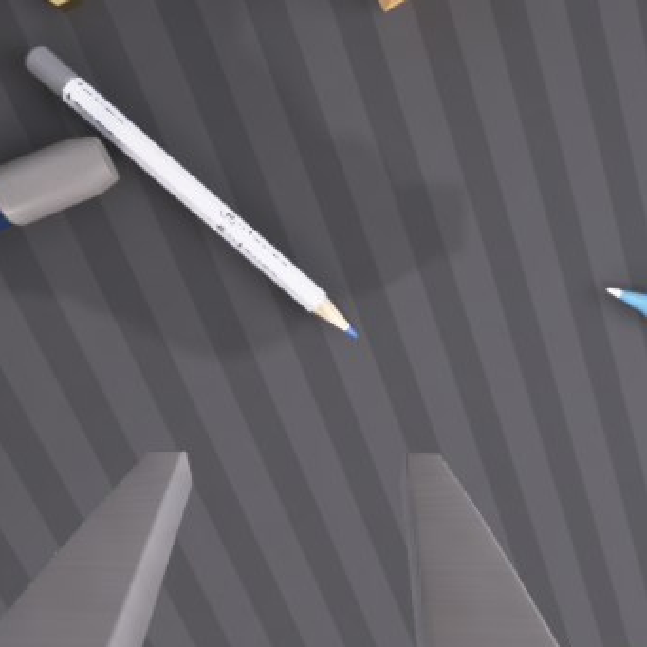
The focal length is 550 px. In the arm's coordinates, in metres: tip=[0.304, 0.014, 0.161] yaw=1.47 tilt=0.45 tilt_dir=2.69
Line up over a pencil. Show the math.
Pencil: pixel (179, 183)
Going straight down, the gripper lands at: (280, 391)
Error right in the image ≈ -0.027 m
Error up in the image ≈ 0.061 m
Image right, in the arm's axes = (cos(yaw), sin(yaw)) = (cos(1.47), sin(1.47)) = (0.101, 0.995)
Image up, in the arm's axes = (-sin(yaw), cos(yaw)) = (-0.995, 0.101)
Move = error right · image right + error up · image up = -0.027 · (0.101, 0.995) + 0.061 · (-0.995, 0.101) = (-0.063, -0.021) m
Target = tip + move = (0.304, 0.014) + (-0.063, -0.021) = (0.241, -0.007) m
Distance to move = √((-0.063)² + (-0.021)²) = 0.066 m
Lined up to begin with (within 0.02 m)? 0.066 ≥ 0.02, so no
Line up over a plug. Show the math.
Plug: pixel (25, 188)
Going straight down, the gripper lands at: (280, 391)
Error right in the image ≈ -0.063 m
Error up in the image ≈ 0.058 m
Image right, in the arm's axes = (cos(yaw), sin(yaw)) = (cos(1.47), sin(1.47)) = (0.101, 0.995)
Image up, in the arm's axes = (-sin(yaw), cos(yaw)) = (-0.995, 0.101)
Move = error right · image right + error up · image up = -0.063 · (0.101, 0.995) + 0.058 · (-0.995, 0.101) = (-0.064, -0.057) m
Target = tip + move = (0.304, 0.014) + (-0.064, -0.057) = (0.240, -0.043) m
Distance to move = √((-0.064)² + (-0.057)²) = 0.086 m
Lined up to begin with (within 0.02 m)? 0.086 ≥ 0.02, so no
